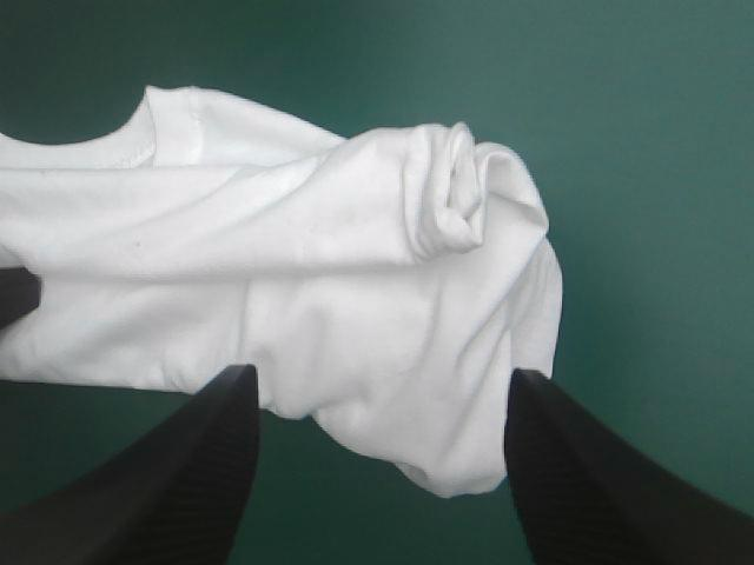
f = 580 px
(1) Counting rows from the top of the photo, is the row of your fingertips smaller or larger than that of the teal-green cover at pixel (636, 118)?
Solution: larger
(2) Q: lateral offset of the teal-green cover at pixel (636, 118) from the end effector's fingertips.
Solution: right 103 mm
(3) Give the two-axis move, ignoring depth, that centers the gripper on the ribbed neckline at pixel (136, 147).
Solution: left 122 mm, up 20 mm
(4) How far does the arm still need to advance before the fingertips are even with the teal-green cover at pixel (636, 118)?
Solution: 136 mm
